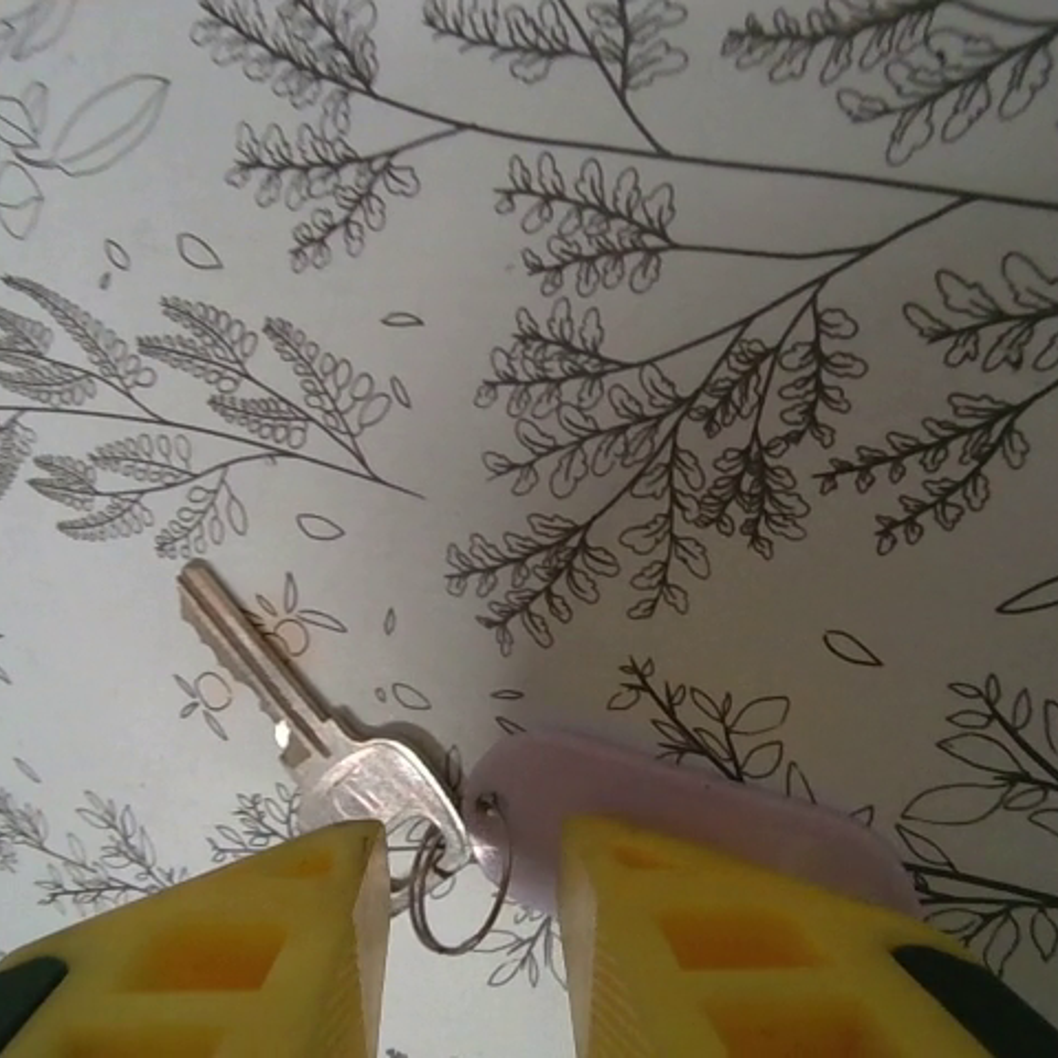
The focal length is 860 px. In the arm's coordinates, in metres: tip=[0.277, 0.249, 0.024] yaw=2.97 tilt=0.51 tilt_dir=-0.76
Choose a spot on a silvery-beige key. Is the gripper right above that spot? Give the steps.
Silvery-beige key: pixel (351, 776)
Where the gripper would land: (510, 812)
Gap right in the image ≈ -0.022 m
Gap up in the image ≈ 0.001 m
Image right, in the arm's axes = (cos(yaw), sin(yaw)) = (cos(2.97), sin(2.97)) = (-0.985, 0.171)
Image up, in the arm's axes = (-sin(yaw), cos(yaw)) = (-0.171, -0.985)
Move = gap right · image right + gap up · image up = -0.022 · (-0.985, 0.171) + 0.001 · (-0.171, -0.985) = (0.021, -0.005) m
Goal = tip + move = (0.277, 0.249) + (0.021, -0.005) = (0.298, 0.244) m
Distance to move = √(0.021² + (-0.005)²) = 0.022 m
Lined up (within 0.02 m)? 0.022 ≥ 0.02, so no
